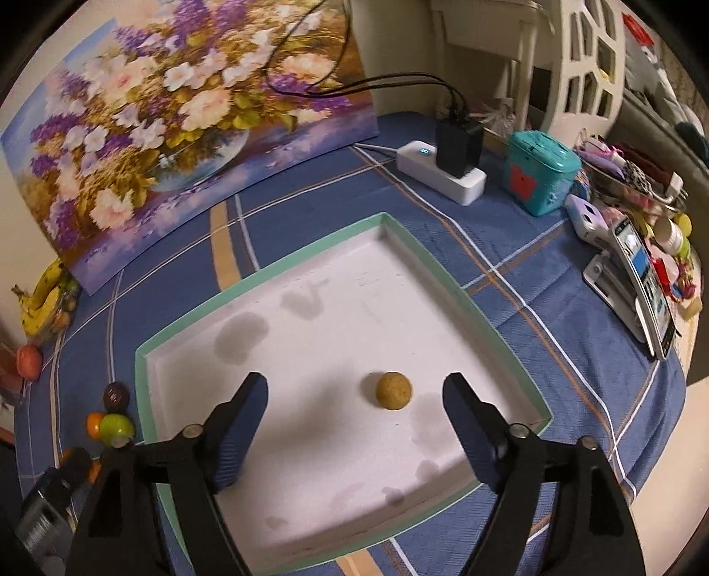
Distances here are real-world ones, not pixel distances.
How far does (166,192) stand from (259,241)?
189 millimetres

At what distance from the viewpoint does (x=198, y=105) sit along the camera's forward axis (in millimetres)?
244

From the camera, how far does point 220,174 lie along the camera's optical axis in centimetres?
32.4

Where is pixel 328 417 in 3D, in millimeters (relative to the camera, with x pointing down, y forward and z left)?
(83, 187, 18)

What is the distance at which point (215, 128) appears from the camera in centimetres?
27.8

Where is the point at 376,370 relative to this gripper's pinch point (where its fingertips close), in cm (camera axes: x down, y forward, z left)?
(1.4, 7.2, -1.7)

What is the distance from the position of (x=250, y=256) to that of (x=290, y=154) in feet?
0.617

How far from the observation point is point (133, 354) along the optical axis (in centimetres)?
23.8

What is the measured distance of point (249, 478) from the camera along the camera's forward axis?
0.168 m

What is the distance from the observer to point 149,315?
0.261 meters

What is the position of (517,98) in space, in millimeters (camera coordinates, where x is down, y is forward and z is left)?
(-316, 267, -252)

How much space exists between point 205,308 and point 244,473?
5.84 inches

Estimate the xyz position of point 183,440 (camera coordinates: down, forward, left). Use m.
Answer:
(0.041, 0.064, 0.052)

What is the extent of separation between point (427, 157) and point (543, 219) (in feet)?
0.533

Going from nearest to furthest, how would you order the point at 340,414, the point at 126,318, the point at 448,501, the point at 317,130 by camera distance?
the point at 448,501, the point at 340,414, the point at 126,318, the point at 317,130

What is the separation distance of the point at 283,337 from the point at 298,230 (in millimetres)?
125

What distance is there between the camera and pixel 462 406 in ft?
0.283

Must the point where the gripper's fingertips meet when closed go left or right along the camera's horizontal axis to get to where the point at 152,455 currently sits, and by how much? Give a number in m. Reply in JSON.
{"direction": "left", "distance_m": 0.062}

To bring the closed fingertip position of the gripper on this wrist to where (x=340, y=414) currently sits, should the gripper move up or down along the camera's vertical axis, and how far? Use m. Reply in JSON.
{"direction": "down", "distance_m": 0.044}

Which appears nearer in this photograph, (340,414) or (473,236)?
(340,414)

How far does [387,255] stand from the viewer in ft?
0.832

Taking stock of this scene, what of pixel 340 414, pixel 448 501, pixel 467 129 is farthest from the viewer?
pixel 467 129

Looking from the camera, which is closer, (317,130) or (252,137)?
(252,137)

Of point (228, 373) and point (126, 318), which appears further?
point (126, 318)

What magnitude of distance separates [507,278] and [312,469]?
0.761 feet

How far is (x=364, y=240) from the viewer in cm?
26.1

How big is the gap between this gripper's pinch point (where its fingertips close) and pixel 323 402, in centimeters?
7.8
